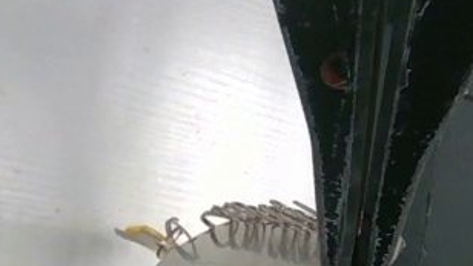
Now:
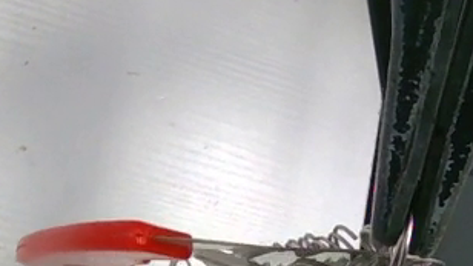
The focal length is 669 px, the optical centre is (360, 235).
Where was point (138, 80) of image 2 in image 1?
[109, 2]
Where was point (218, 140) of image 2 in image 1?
[197, 66]
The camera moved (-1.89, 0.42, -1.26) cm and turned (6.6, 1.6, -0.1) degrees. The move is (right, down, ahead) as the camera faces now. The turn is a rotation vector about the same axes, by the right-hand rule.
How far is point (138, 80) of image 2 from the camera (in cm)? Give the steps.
Match in image 1: (109, 2)
Lens distortion: small
With the camera's turn undone = (109, 2) rotated by (-6.6, -1.6, 0.1) degrees = (96, 83)
Parallax in x = 96 - 138 = -42 px
Pixels from centre = 96 - 360 = -264 px
Depth = (focal length * move right - pixels from centre * move ahead) / parallax = (669 * (-1.89) - (-264) * (-1.26)) / (-42) = (-1264.41 - 332.64) / (-42) = -1597.05 / (-42) = 38.0 cm
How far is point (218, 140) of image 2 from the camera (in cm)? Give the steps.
Match in image 1: (197, 66)
Lens distortion: small
With the camera's turn undone = (197, 66) rotated by (-6.6, -1.6, 0.1) degrees = (181, 145)
Parallax in x = 181 - 218 = -37 px
Pixels from centre = 181 - 360 = -179 px
Depth = (focal length * move right - pixels from centre * move ahead) / parallax = (669 * (-1.89) - (-179) * (-1.26)) / (-37) = (-1264.41 - 225.54) / (-37) = -1489.95 / (-37) = 40.3 cm
